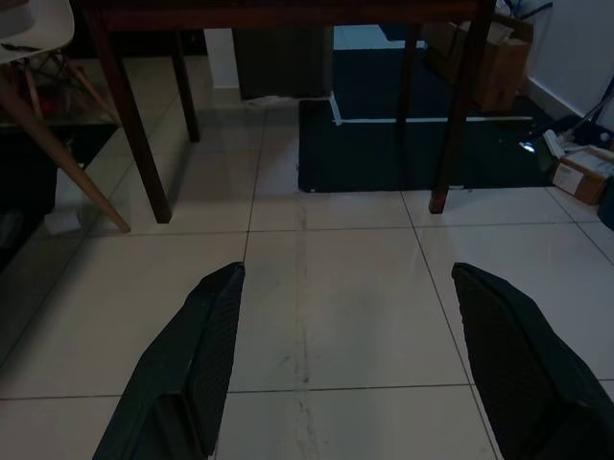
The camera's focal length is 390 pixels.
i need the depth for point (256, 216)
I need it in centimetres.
Roughly 125.6 cm.
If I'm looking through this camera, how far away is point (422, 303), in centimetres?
Somewhere near 98.1 cm.
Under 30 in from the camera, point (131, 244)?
no
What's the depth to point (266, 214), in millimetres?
Roughly 1263 mm.
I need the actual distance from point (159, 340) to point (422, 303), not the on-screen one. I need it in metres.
About 0.975 m.
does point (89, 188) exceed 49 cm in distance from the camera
yes
